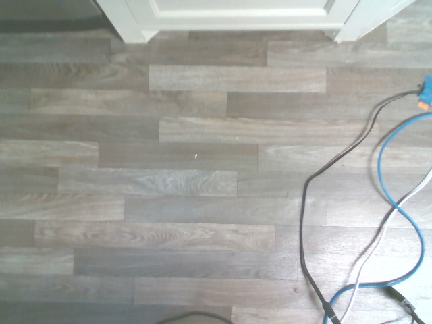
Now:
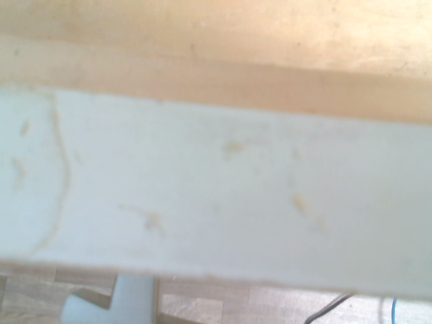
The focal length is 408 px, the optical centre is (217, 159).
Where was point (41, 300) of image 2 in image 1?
[90, 184]
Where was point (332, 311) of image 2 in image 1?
[328, 171]
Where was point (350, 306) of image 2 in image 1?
[342, 165]
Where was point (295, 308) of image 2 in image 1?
[297, 171]
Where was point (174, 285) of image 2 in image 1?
[196, 162]
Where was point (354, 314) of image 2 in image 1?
[346, 171]
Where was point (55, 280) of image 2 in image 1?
[100, 167]
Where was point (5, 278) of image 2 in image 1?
[59, 170]
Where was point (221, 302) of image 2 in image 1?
[236, 173]
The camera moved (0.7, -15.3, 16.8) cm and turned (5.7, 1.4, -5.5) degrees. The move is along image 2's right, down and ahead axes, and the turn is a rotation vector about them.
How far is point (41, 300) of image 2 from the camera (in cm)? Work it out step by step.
In image 1: (90, 184)
Lens distortion: small
With the camera's turn undone = (90, 184) rotated by (-5.7, -1.4, 5.5) degrees = (74, 212)
Disparity in y = 212 − 300 = -88 px
Pixels from centre = 212 − 159 = 53 px
Depth = (focal length × move down − pixels from centre × move ahead) / disparity = (408 × (-15.3) − 53 × 16.8) / (-88) = (-6242.4 − 890.4) / (-88) = -7132.8 / (-88) = 81.1 cm
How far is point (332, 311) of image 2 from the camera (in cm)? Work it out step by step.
In image 1: (328, 171)
Lens distortion: small
With the camera's turn undone = (328, 171) rotated by (-5.7, -1.4, 5.5) degrees = (315, 222)
Disparity in y = 222 − 311 = -89 px
Pixels from centre = 222 − 159 = 63 px
Depth = (focal length × move down − pixels from centre × move ahead) / disparity = (408 × (-15.3) − 63 × 16.8) / (-89) = (-6242.4 − 1058.4) / (-89) = -7300.8 / (-89) = 82.0 cm
